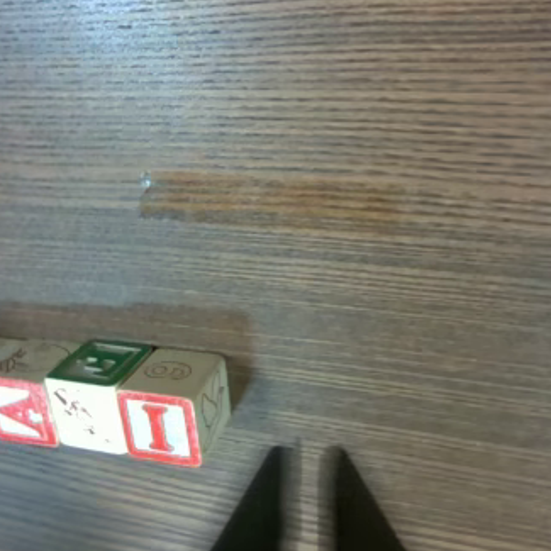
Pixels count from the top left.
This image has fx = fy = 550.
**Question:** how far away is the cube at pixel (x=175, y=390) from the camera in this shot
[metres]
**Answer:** 0.188 metres

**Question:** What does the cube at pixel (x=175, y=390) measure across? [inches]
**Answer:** 1.6 inches

